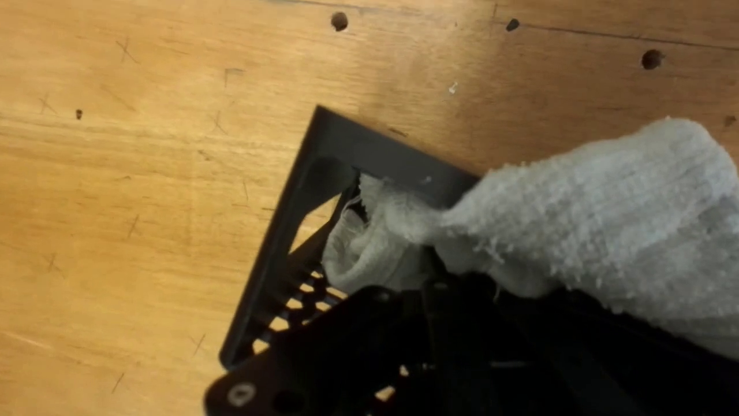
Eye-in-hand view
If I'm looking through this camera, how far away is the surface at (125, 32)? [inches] 9.6 in
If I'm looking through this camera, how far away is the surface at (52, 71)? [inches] 10.0 in
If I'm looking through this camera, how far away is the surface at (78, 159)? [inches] 10.3 in
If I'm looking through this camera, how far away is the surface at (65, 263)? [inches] 10.9 in
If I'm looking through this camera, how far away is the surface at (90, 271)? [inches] 10.8 in
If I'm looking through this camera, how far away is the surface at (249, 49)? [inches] 9.3 in
